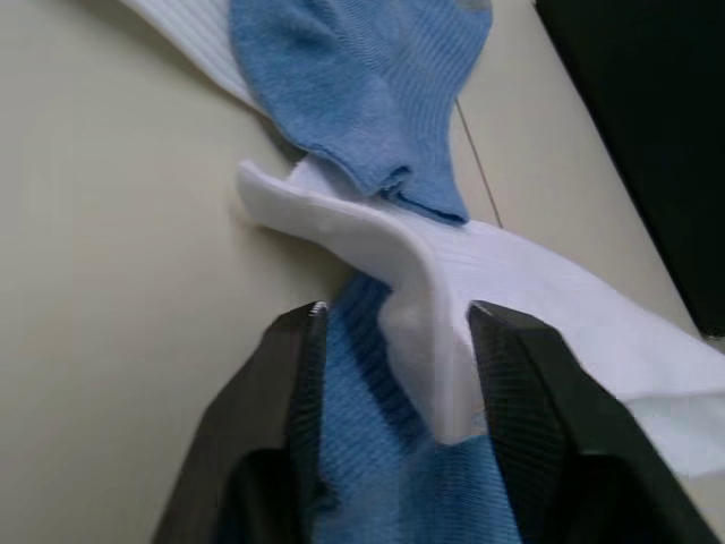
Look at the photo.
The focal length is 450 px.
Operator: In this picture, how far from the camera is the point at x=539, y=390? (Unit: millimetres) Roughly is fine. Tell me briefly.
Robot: 64 millimeters, roughly.
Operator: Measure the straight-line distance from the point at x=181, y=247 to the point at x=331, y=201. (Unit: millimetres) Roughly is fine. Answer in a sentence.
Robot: I'd say 35 millimeters.
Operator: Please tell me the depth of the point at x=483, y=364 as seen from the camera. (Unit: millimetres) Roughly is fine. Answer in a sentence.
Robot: I'd say 86 millimeters.
